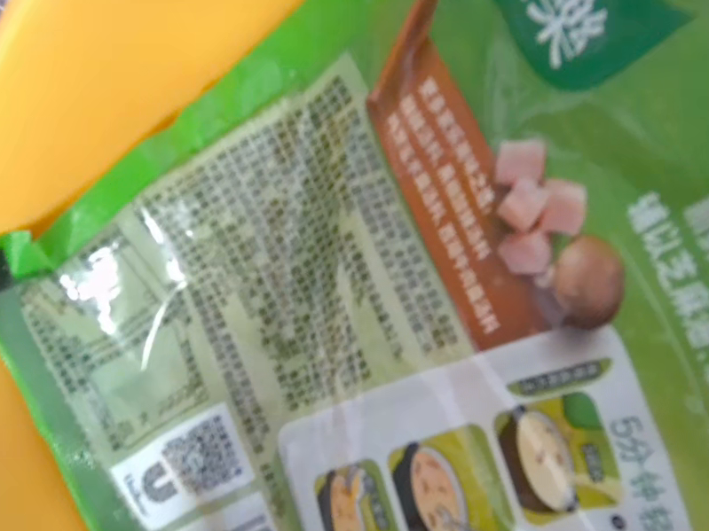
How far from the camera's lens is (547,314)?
90 mm

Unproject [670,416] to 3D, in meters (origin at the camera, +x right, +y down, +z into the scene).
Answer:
(0.043, 0.020, 0.082)

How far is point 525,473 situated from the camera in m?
0.090

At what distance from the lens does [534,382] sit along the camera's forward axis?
0.297ft

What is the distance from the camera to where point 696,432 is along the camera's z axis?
3.19 inches

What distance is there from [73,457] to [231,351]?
3.9 centimetres

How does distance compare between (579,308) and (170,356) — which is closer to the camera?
(579,308)

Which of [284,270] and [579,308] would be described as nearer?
[579,308]

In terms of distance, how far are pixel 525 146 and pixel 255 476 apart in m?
0.070

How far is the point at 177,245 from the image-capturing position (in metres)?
0.113

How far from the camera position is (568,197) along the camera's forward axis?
8.9 cm

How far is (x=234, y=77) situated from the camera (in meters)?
0.113

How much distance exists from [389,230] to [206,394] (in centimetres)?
4.4

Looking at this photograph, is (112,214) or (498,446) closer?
(498,446)

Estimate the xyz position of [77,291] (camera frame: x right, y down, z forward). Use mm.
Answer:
(-54, 5, 115)

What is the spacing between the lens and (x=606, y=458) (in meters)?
0.086

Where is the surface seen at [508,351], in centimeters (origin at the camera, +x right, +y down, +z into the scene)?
(2.4, 1.3, 9.2)

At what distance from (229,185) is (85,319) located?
3.8 centimetres

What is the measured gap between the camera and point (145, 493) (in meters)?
0.110

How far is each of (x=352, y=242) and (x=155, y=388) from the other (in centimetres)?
4.6
